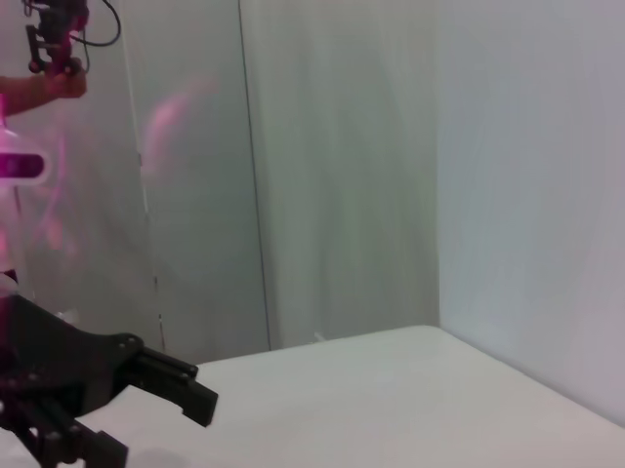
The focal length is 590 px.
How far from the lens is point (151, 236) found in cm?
165.2

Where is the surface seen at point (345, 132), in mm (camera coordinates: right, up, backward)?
(48, 190, -1081)

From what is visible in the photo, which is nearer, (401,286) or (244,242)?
(401,286)

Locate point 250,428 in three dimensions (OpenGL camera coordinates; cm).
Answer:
(-6.4, -18.1, -55.6)

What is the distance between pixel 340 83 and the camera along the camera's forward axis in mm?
1074

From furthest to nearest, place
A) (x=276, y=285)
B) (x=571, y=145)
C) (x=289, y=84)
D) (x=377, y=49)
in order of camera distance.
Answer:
(x=276, y=285), (x=289, y=84), (x=377, y=49), (x=571, y=145)

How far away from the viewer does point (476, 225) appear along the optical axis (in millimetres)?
717

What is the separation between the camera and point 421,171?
2.821 ft

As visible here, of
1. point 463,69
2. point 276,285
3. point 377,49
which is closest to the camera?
point 463,69

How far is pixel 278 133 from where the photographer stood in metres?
1.417

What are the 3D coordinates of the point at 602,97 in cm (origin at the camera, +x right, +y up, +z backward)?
(24.6, 12.0, -51.8)

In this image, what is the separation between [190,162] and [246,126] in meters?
0.182

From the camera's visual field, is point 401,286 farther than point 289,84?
No

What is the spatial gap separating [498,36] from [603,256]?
0.842 feet

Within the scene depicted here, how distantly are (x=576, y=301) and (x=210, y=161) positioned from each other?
3.977 ft

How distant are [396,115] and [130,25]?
91.7cm

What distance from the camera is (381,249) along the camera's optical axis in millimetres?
1010

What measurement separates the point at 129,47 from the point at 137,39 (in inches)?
1.11

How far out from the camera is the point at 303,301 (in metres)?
1.443

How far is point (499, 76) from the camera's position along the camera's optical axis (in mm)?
640

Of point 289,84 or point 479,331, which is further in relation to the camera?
point 289,84

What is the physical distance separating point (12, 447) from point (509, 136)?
0.574 metres

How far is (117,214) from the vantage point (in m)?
1.626
